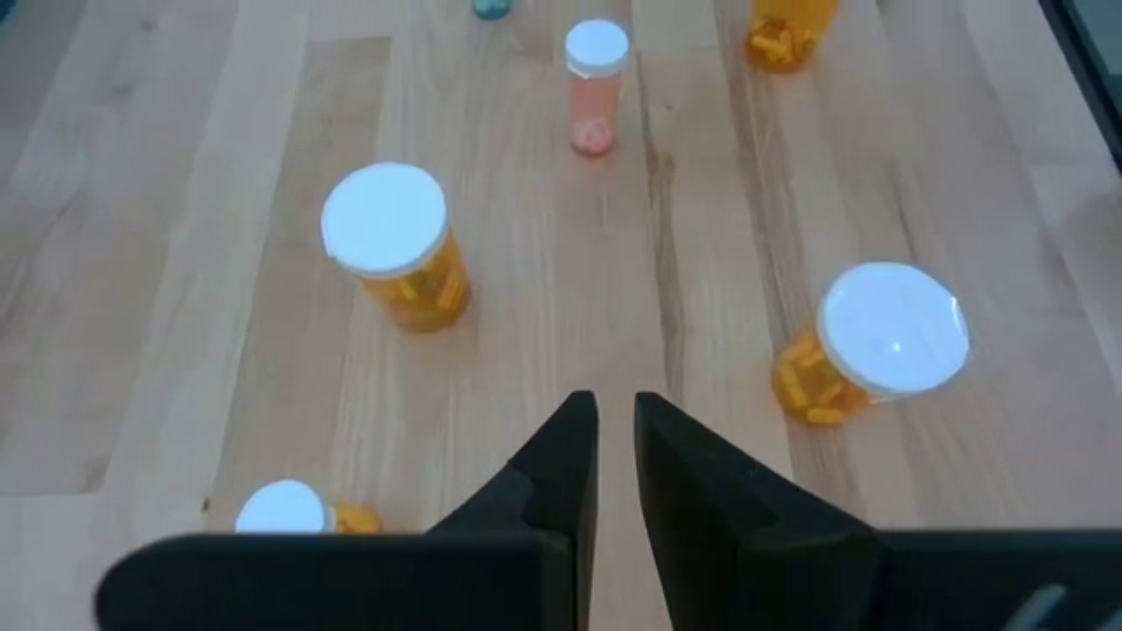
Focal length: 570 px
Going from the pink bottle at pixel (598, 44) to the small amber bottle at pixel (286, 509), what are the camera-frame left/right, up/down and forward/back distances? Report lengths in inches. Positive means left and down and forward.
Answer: +3.8, +6.7, -2.7
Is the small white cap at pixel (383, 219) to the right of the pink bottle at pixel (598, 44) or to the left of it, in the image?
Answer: left
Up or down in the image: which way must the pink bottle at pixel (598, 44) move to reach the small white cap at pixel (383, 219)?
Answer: down
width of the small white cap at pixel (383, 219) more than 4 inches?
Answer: No.
